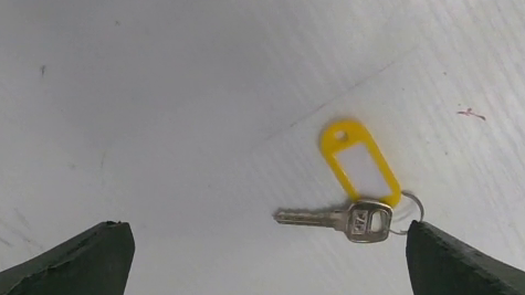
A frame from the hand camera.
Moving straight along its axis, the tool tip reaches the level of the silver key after 4.4 cm.
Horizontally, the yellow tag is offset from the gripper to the right.
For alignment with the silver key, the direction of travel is right.
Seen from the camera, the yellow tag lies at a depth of 20.8 cm.
